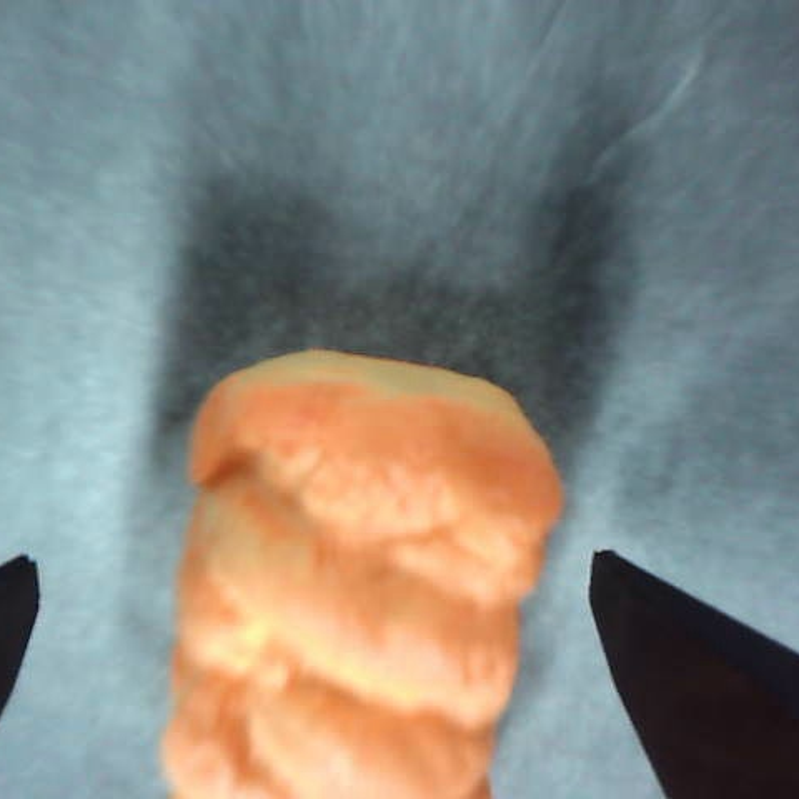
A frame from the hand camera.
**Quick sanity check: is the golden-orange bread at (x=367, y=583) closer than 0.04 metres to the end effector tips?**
Yep.

